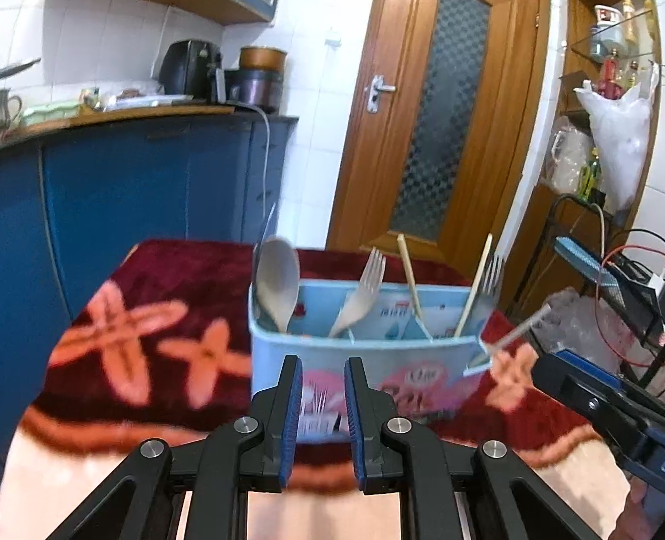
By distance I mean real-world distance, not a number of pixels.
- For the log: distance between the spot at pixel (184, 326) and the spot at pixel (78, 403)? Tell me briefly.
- Straight line: 13.7 cm.
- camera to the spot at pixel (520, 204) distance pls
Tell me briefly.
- 128.7 cm.
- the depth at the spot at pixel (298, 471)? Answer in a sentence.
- It's about 18.2 cm away.
